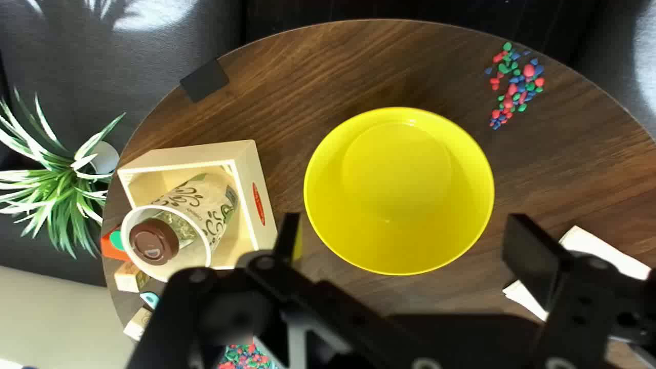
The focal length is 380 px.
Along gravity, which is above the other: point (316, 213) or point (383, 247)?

point (316, 213)

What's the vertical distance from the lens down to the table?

approximately 38.4 cm

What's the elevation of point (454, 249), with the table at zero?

approximately 6.1 cm

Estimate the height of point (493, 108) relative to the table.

approximately 0.0 cm

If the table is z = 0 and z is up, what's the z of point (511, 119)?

approximately 0.0 cm

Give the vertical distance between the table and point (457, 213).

approximately 3.3 cm

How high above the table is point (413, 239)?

approximately 3.1 cm

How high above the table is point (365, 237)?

approximately 3.1 cm

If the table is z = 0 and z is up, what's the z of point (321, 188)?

approximately 4.3 cm

